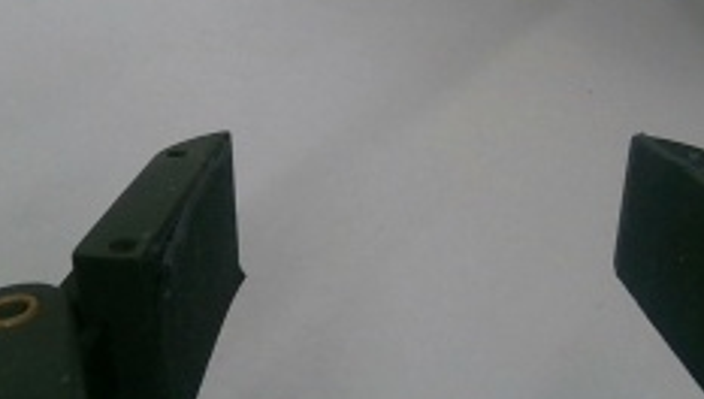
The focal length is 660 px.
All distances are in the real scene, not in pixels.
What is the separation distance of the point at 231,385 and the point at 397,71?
128 millimetres

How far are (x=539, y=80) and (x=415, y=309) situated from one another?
0.120m

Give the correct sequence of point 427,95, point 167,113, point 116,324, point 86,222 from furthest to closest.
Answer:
1. point 427,95
2. point 167,113
3. point 86,222
4. point 116,324

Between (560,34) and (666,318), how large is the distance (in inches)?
8.31

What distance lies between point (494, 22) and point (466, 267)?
0.119m

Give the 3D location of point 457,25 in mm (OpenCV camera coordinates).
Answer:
(43, -71, 263)

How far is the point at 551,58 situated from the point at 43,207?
20.0cm

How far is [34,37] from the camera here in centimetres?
20.1

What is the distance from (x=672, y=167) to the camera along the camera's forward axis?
0.093 m

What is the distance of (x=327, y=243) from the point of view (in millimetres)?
194

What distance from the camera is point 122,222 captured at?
79 mm

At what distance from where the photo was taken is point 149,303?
0.072 m

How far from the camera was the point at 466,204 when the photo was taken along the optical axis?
8.56 inches

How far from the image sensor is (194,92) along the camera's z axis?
0.208 m

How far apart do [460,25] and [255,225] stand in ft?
0.422

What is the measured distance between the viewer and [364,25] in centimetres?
24.7

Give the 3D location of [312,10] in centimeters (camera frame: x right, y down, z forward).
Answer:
(-1.5, -7.1, 24.3)

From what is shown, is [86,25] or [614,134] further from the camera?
[614,134]

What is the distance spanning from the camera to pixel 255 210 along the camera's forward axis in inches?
7.59

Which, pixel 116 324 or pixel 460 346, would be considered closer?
pixel 116 324

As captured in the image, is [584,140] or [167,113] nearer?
[167,113]

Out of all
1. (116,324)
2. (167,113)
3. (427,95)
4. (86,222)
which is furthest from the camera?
(427,95)

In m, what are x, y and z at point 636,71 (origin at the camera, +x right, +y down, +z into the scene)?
(0.125, -0.056, 0.283)
